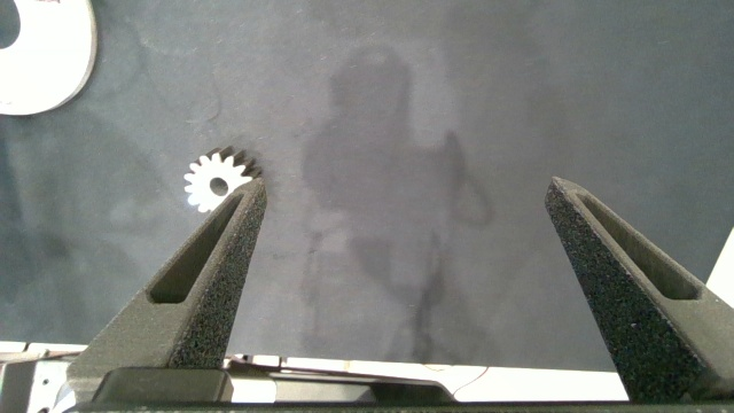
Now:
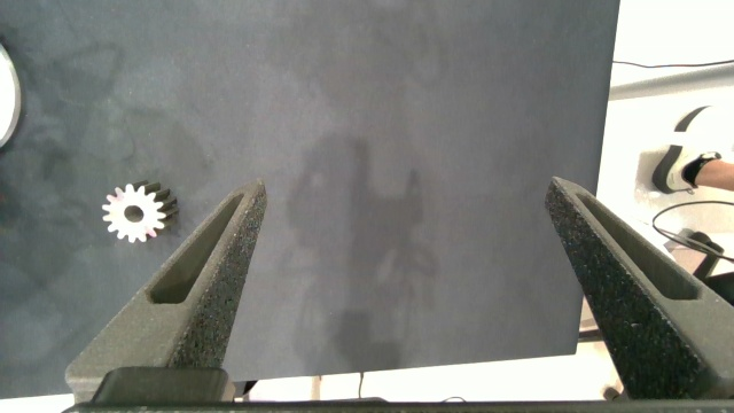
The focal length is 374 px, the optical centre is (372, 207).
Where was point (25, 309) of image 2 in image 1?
[103, 266]
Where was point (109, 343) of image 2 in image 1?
on the gripper
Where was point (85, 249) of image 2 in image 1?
[162, 213]
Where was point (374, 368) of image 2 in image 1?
[447, 363]
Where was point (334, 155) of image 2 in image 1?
[445, 137]
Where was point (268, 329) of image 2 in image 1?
[344, 314]
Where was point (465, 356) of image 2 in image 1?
[544, 362]
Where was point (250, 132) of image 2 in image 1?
[353, 101]
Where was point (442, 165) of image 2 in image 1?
[568, 161]
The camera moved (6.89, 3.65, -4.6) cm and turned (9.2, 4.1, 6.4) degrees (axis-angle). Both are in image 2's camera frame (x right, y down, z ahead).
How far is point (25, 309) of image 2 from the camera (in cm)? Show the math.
Match in image 1: (103, 266)
Lens distortion: small
Without the rotation = (103, 266) rotated by (-9.2, -4.1, -6.4) degrees = (58, 370)
Parallax in y = 370 − 309 = 61 px
Pixels from centre = 370 − 207 = 163 px
Depth = (focal length × move down − pixels from centre × move ahead) / parallax = (374 × 3.65 − 163 × (-4.6)) / 61 = (1365.1 − (-749.8)) / 61 = 2114.9 / 61 = 34.7 cm
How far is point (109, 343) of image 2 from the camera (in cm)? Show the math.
Match in image 1: it moves with the camera, so can't triangulate
Depth ≈ 6.7 cm
